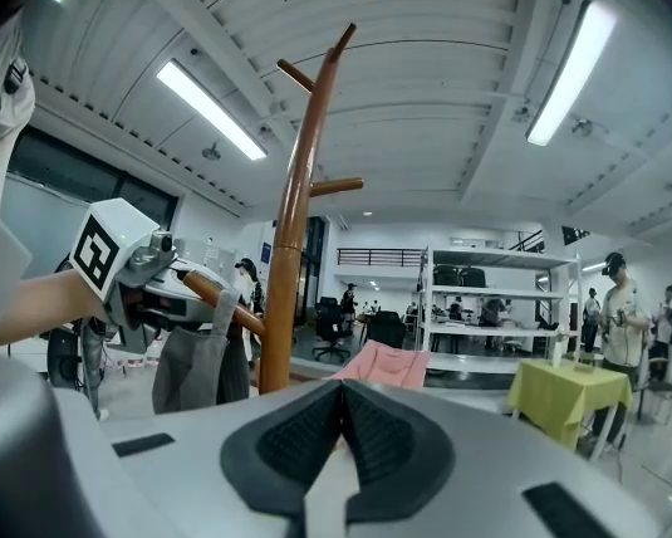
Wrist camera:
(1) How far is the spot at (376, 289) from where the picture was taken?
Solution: 5.68 m
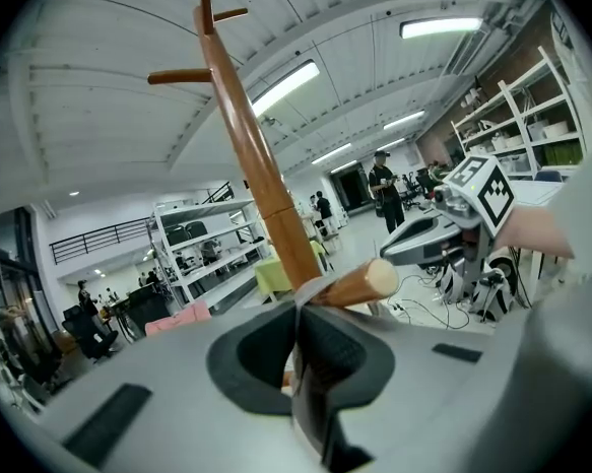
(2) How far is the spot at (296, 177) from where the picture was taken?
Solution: 4.66 m
